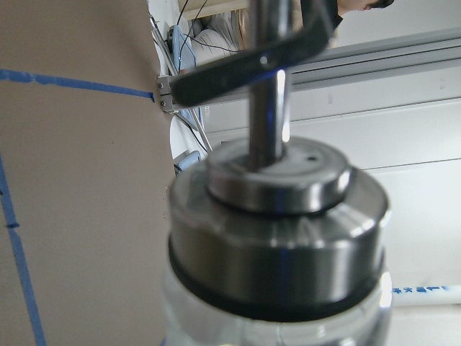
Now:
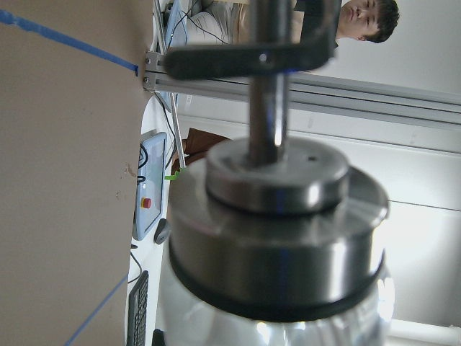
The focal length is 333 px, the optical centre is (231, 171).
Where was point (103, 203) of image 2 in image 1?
[153, 227]
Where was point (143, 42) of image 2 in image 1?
[152, 70]
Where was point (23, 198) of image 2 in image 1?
[78, 234]
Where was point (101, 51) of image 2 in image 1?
[115, 87]
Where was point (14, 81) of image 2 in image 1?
[45, 131]
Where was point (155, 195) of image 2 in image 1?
hidden
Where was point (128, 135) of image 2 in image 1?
[160, 158]
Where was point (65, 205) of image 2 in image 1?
[118, 234]
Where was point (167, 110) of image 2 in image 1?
[194, 129]
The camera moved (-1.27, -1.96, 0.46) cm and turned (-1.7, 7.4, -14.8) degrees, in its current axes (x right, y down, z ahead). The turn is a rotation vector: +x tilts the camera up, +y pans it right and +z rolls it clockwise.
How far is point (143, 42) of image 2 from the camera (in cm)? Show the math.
Same point in image 1: (152, 70)
Lens distortion: small
With the camera's turn undone = (152, 70) rotated by (1.7, -7.4, 14.8) degrees = (136, 32)
Parallax in y = 32 - 42 = -10 px
Pixels from centre = 32 - 171 = -139 px
Depth = (focal length · move down - pixels from centre · move ahead) / parallax = (333 · (-1.96) - (-139) · 0.46) / (-10) = (-652.68 - (-63.94)) / (-10) = -588.74 / (-10) = 58.9 cm
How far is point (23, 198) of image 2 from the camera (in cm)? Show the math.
Same point in image 1: (78, 234)
Lens distortion: small
With the camera's turn undone = (78, 234) rotated by (1.7, -7.4, 14.8) degrees = (12, 178)
Parallax in y = 178 - 198 = -20 px
Pixels from centre = 178 - 171 = 7 px
Depth = (focal length · move down - pixels from centre · move ahead) / parallax = (333 · (-1.96) - 7 · 0.46) / (-20) = (-652.68 - 3.22) / (-20) = -655.9 / (-20) = 32.8 cm
